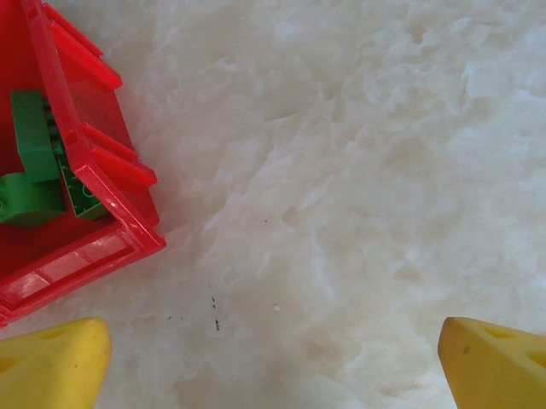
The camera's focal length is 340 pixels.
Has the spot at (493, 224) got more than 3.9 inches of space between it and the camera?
yes

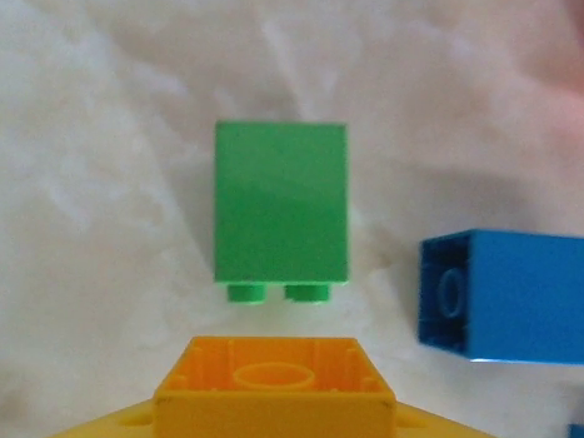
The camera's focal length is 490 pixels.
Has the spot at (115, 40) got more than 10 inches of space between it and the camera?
no

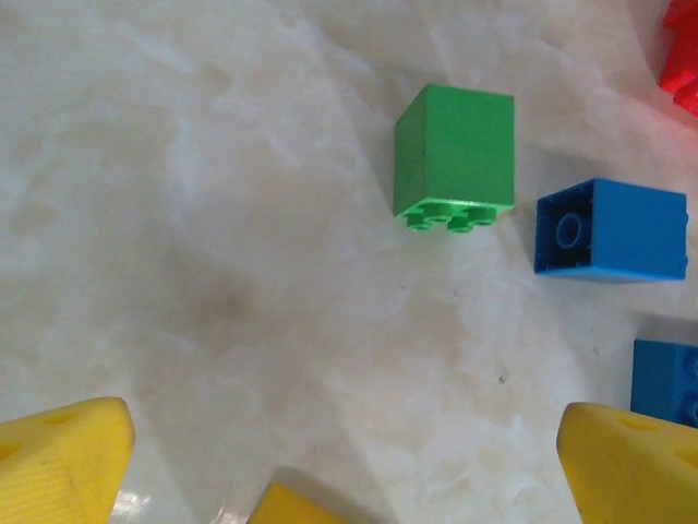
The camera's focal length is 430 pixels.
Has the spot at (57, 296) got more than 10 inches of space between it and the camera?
no

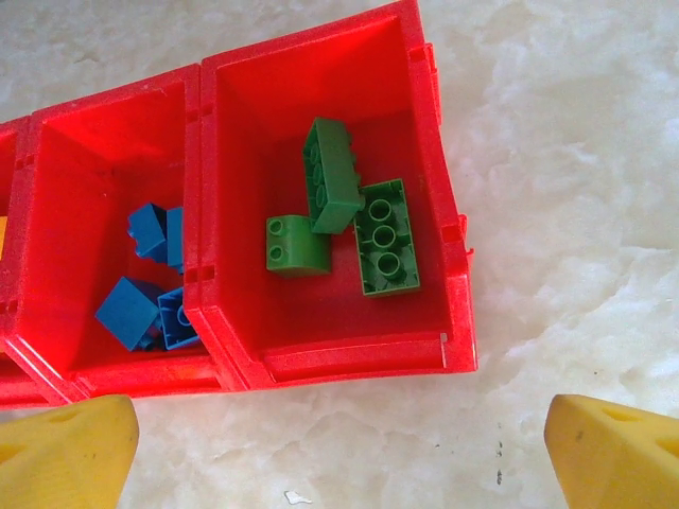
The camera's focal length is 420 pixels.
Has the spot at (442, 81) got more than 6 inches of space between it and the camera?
yes

